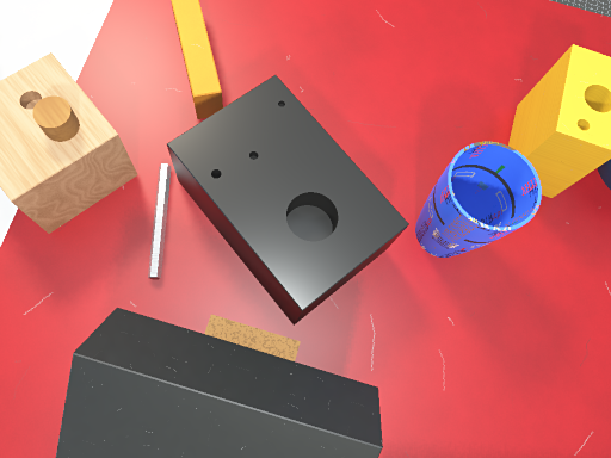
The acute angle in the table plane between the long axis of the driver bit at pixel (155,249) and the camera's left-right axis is 90 deg.
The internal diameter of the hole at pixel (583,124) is 0.8 cm.
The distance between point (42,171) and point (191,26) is 14.1 cm.
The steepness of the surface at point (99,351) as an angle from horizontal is 52 deg.
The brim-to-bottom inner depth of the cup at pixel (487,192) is 7.9 cm.
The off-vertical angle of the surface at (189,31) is 90 deg.
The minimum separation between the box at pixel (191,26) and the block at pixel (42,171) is 5.5 cm.
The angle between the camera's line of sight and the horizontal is 71 deg.
